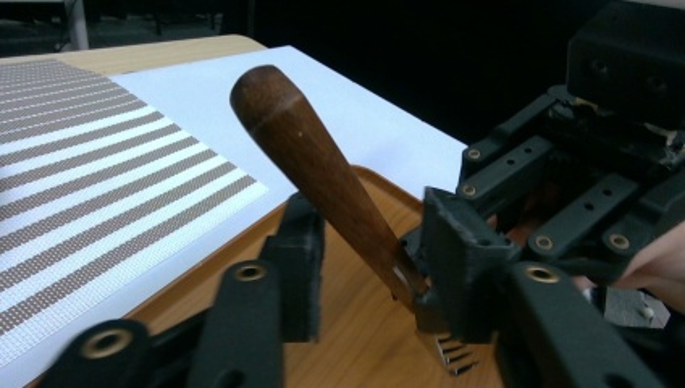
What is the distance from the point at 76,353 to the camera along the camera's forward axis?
0.177 feet

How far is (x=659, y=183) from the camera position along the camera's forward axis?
0.411 ft

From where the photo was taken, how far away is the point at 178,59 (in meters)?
0.45

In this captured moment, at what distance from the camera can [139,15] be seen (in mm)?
2132

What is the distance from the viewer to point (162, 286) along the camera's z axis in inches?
8.14

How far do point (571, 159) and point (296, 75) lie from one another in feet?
1.33

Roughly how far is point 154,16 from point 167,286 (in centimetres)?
254.7

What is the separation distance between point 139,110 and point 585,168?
346 millimetres

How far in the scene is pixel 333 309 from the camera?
0.23m

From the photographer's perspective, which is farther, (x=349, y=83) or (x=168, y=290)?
(x=349, y=83)

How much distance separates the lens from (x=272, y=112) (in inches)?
2.49

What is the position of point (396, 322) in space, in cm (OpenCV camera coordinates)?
(3.6, 8.7, 23.7)

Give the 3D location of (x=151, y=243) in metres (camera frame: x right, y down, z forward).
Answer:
(-0.124, 0.032, 0.225)

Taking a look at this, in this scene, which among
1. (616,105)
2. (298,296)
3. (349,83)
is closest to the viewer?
(298,296)

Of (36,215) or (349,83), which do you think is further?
(349,83)

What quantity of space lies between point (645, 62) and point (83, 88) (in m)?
0.40

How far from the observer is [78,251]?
206 millimetres
